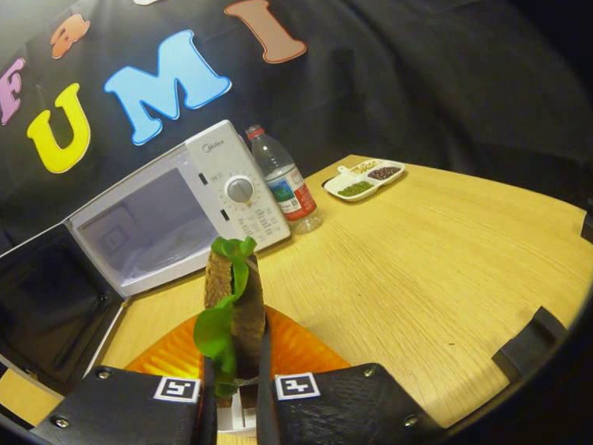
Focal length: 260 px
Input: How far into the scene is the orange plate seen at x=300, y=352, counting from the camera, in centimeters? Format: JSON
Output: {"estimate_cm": 9.7}
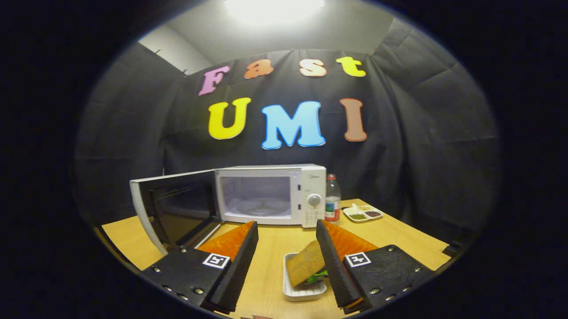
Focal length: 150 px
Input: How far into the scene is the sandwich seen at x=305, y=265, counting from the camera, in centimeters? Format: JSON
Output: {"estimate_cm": 20.0}
